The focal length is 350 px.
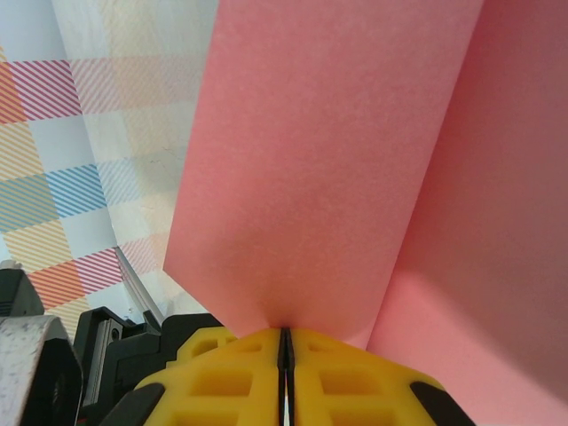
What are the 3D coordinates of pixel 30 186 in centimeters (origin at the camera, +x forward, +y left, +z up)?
(56.3, 40.6, 4.5)

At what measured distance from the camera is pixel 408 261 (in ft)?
0.33

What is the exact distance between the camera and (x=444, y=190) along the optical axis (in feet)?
0.28

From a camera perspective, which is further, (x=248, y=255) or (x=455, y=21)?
(x=248, y=255)

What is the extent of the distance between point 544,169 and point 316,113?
0.05 m

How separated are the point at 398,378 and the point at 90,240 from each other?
2.258 feet

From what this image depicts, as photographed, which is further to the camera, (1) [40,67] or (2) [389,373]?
(1) [40,67]

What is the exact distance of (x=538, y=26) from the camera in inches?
2.43

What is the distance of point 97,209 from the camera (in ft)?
2.06

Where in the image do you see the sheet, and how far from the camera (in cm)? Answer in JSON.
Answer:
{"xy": [328, 160], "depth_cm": 8.0}

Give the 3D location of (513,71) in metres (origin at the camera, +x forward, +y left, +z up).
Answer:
(0.067, -0.045, 0.028)

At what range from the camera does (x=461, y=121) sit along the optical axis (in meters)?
0.08

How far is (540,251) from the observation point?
0.07 m

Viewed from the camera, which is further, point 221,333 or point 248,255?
point 221,333

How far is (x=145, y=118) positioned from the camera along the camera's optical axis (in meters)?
0.27

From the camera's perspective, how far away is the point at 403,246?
0.330 feet

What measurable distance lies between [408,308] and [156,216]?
27.5 centimetres

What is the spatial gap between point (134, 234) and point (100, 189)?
8.96 inches
